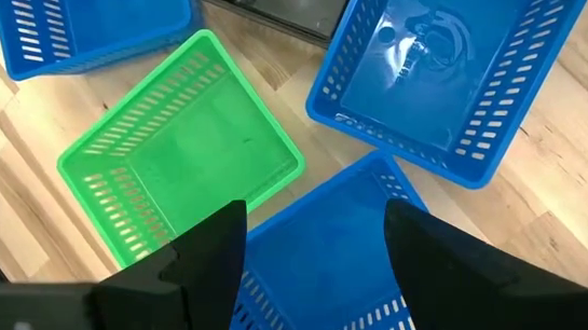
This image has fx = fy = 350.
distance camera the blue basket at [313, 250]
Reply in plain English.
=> Along the camera's viewing axis, the blue basket at [313, 250] is 27.9 centimetres out.
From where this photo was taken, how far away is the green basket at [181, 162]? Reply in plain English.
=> From the lens, the green basket at [181, 162] is about 29.5 centimetres away.
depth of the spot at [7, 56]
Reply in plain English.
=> From the viewpoint of this photo, the spot at [7, 56] is 25.2 centimetres away.
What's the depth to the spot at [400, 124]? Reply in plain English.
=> The camera sees the spot at [400, 124] at a depth of 25.8 centimetres.
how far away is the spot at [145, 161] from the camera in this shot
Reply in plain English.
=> The depth of the spot at [145, 161] is 30.1 centimetres.
